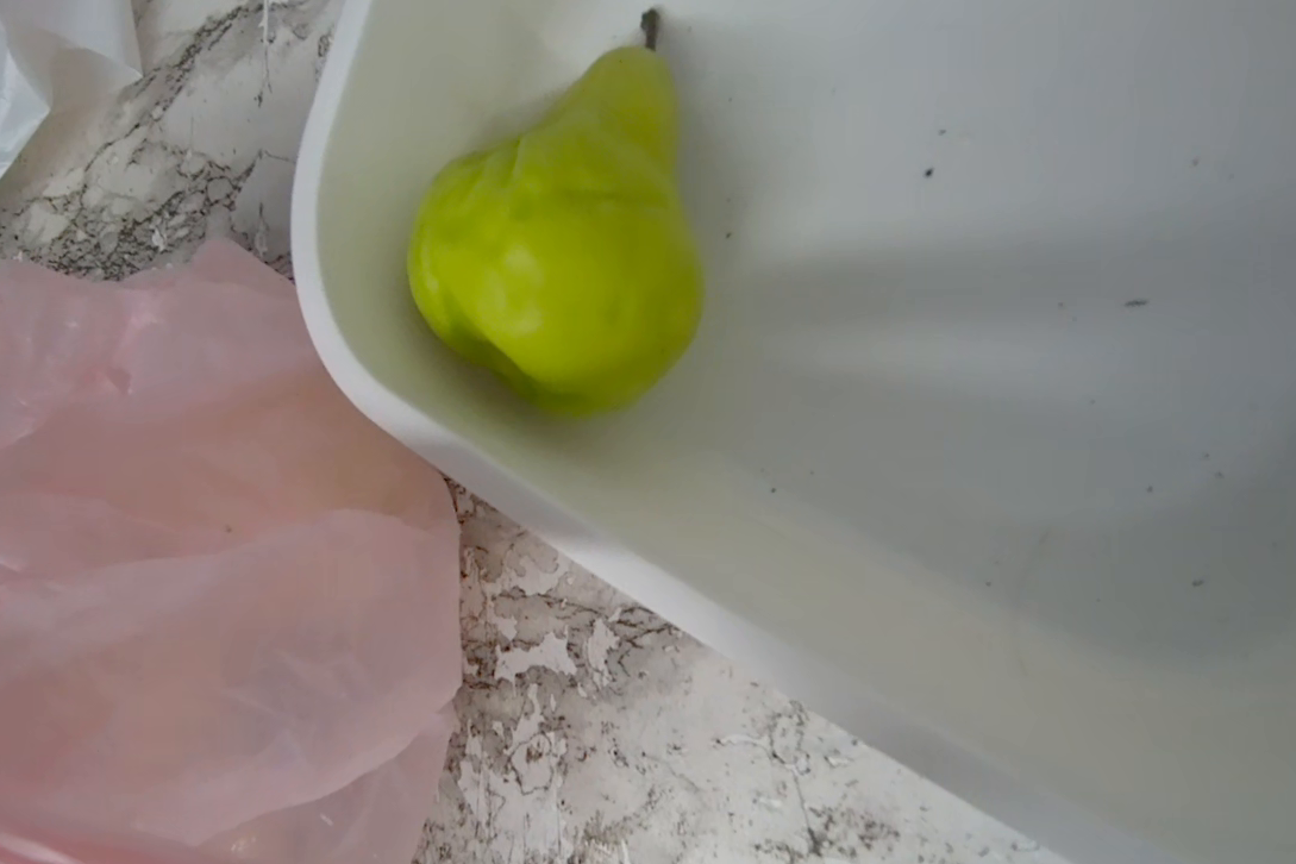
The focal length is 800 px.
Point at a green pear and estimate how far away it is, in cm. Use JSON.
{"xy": [552, 260], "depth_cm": 16.8}
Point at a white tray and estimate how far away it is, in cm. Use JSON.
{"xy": [1147, 448], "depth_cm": 17.1}
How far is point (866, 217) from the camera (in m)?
0.197
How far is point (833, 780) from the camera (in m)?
0.202
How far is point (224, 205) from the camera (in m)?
0.297
